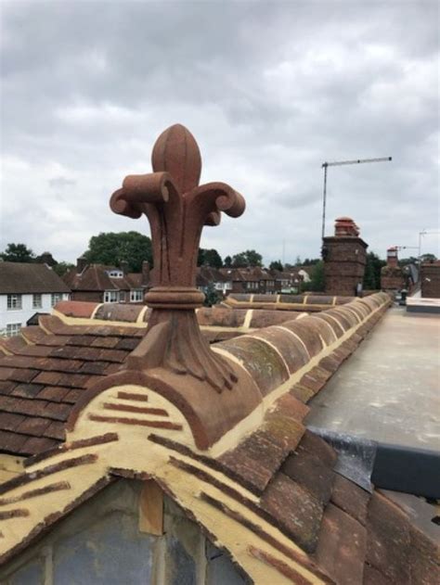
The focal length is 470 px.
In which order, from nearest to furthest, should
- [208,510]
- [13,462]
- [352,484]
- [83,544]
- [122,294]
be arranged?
[208,510] < [83,544] < [352,484] < [13,462] < [122,294]

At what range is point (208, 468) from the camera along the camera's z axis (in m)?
1.31

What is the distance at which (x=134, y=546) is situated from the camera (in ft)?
4.82

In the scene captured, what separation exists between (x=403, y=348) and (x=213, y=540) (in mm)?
4813

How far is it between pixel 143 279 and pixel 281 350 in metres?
60.0

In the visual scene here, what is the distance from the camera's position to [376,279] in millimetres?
66312

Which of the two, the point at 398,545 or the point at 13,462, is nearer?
the point at 398,545

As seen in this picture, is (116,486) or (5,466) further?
(5,466)

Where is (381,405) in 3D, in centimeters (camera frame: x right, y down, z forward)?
(102, 71, 296)

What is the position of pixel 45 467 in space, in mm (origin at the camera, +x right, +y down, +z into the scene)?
(-548, 552, 1476)

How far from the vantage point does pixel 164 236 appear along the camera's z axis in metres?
1.86

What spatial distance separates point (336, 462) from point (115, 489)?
0.94 m

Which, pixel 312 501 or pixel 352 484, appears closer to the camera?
pixel 312 501

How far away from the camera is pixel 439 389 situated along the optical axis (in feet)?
11.2

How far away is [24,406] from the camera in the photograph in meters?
3.86

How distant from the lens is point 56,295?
49156 mm

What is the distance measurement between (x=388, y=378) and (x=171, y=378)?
9.31ft

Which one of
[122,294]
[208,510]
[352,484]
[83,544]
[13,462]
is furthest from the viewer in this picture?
[122,294]

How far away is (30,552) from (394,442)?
1654 mm

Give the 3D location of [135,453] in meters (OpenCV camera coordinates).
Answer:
(-0.25, 0.47, 1.37)

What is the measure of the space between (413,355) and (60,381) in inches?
140

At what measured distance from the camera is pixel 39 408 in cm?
380

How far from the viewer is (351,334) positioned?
18.0ft
